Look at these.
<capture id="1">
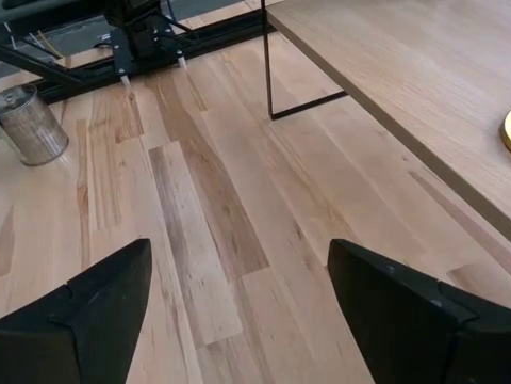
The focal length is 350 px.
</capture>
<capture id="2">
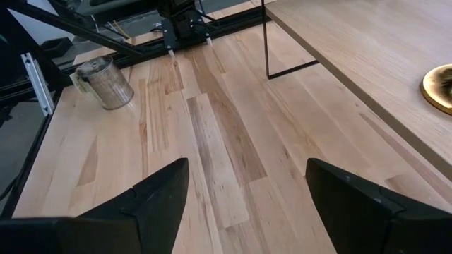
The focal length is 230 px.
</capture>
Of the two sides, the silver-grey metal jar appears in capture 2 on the left.
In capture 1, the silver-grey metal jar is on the left.
